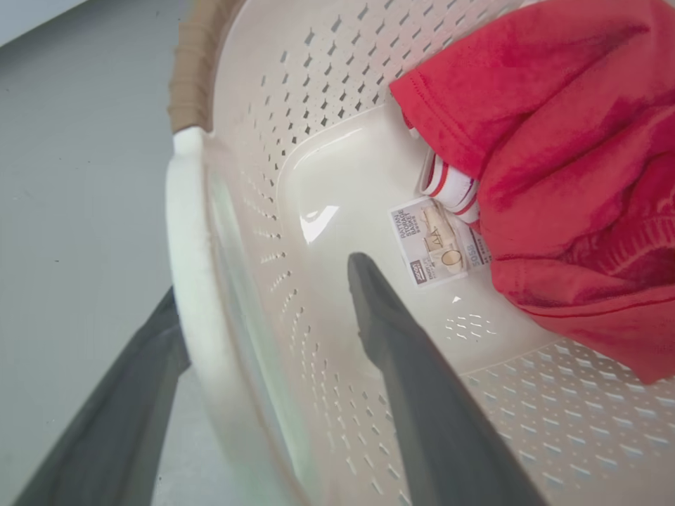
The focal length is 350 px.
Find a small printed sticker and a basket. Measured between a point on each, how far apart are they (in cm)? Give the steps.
Small printed sticker: pixel (442, 247), depth ~ 25.9 cm
Basket: pixel (295, 145), depth ~ 23.9 cm
Offset in the image plane ~ 13.2 cm
Depth offset = 25.9 - 23.9 = 2.0 cm
Total distance = sqrt(offset in the image plane**2 + depth offset**2) = sqrt(13.2**2 + 2.0**2) = 13.4 cm
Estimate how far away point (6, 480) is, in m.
0.269
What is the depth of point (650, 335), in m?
0.186
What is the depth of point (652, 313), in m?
0.179
